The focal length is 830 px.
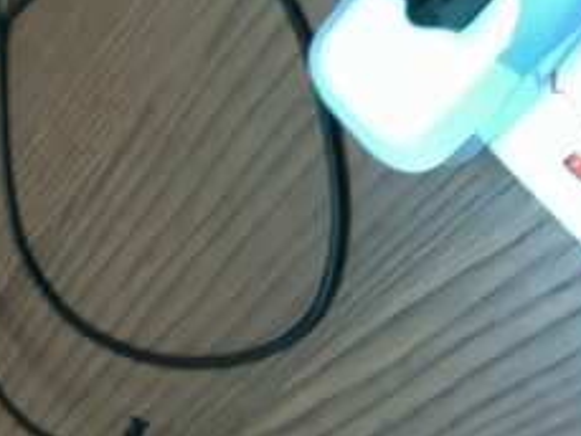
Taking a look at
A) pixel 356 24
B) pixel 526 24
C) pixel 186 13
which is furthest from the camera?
pixel 186 13

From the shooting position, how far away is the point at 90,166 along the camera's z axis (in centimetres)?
34.5

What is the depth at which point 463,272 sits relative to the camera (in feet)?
0.899

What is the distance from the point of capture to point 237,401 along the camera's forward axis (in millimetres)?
320

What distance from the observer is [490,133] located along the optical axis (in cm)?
23.5

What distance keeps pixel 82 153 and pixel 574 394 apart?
0.678 ft

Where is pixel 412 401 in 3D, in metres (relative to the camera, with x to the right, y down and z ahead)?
(0.039, 0.061, 0.287)

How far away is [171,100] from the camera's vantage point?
0.321 meters

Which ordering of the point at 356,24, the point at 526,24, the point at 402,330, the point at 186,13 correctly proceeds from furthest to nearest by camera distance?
the point at 186,13 > the point at 402,330 > the point at 356,24 > the point at 526,24

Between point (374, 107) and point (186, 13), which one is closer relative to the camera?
point (374, 107)

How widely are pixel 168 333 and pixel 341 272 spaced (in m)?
0.083

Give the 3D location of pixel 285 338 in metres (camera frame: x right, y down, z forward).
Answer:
(-0.003, 0.044, 0.306)

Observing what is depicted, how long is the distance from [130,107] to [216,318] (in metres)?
0.092

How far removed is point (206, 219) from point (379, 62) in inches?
4.80

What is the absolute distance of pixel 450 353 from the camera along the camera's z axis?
279 mm

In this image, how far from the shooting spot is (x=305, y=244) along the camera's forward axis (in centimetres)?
29.9

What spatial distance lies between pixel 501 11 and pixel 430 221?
92 millimetres

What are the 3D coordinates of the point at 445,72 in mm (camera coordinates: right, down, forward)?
(36, -35, 208)

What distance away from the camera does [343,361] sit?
0.297 meters

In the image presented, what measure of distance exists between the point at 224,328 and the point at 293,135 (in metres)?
0.080

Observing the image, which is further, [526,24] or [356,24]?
[356,24]

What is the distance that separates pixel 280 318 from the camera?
1.010 feet
